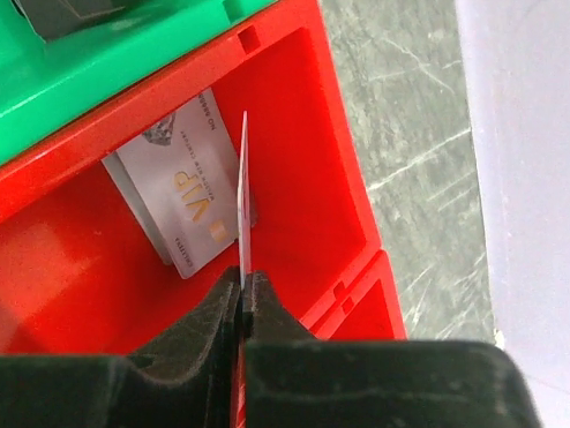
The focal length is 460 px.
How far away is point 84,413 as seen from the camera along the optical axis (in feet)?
0.10

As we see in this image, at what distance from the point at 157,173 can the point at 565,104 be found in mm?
353

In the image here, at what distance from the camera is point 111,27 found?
148 mm

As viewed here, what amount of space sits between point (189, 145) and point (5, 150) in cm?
11.2

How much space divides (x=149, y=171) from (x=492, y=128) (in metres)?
0.36

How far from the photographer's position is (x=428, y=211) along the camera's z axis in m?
0.41

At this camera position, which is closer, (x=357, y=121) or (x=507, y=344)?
(x=357, y=121)

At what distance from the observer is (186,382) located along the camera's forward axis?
44mm

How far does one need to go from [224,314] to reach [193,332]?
0.01 meters

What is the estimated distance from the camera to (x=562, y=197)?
1.449ft

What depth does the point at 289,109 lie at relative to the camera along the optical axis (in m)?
0.19

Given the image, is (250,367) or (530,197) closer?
(250,367)

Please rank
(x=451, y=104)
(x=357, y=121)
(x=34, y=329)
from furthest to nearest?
(x=451, y=104), (x=357, y=121), (x=34, y=329)

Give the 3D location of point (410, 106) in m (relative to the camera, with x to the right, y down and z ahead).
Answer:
(0.096, -0.083, 0.355)

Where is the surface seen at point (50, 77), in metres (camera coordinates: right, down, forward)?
(-0.057, -0.033, 0.107)

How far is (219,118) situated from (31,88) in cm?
11.7

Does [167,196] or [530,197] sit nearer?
[167,196]

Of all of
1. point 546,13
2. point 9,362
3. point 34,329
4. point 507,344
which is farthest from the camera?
point 507,344

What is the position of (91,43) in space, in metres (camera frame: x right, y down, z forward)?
(-0.056, -0.049, 0.128)

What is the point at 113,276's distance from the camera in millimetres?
203

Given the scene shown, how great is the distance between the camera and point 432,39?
1.180ft

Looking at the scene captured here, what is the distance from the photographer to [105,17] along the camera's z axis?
166mm

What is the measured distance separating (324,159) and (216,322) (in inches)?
4.45
